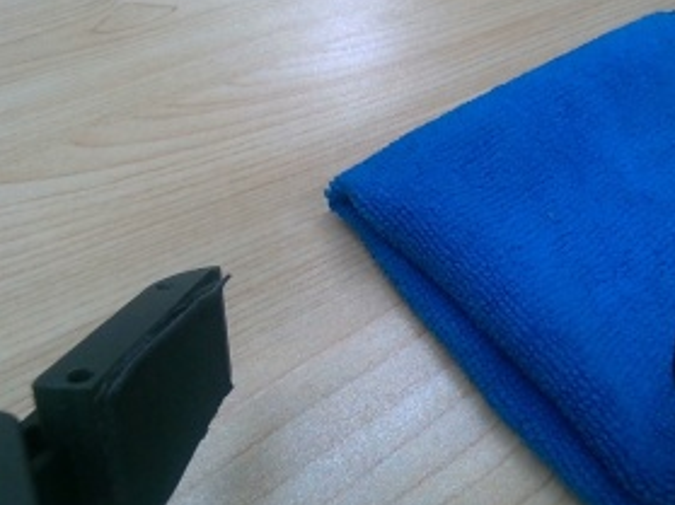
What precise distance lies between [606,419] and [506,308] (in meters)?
0.032

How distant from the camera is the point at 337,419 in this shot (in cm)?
12.5

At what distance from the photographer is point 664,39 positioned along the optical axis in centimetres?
16.4

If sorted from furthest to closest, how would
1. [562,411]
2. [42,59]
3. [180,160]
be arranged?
[42,59], [180,160], [562,411]

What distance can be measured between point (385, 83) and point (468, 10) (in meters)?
0.060

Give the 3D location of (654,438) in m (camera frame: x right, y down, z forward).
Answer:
(0.071, 0.042, 0.109)

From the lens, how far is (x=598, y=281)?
129mm

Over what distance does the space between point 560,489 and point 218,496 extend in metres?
0.077

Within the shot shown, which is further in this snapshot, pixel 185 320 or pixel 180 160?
pixel 180 160

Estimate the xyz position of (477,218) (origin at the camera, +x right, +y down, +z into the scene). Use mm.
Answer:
(36, -9, 130)

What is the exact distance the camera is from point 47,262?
14.9 centimetres

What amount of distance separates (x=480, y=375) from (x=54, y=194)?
0.131 metres

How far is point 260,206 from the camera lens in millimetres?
159

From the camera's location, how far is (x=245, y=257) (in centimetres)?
15.0

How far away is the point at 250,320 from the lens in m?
0.139

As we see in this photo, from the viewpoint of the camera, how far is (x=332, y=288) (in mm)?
144

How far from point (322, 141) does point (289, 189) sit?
0.075 feet

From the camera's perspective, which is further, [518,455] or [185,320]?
[518,455]

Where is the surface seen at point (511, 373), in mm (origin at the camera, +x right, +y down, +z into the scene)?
(41, 29, 120)

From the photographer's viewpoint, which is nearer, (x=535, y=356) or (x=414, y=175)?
(x=535, y=356)

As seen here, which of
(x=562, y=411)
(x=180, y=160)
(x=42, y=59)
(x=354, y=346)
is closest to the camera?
(x=562, y=411)

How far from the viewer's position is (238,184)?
16.4 centimetres

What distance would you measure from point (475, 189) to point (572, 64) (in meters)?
0.064
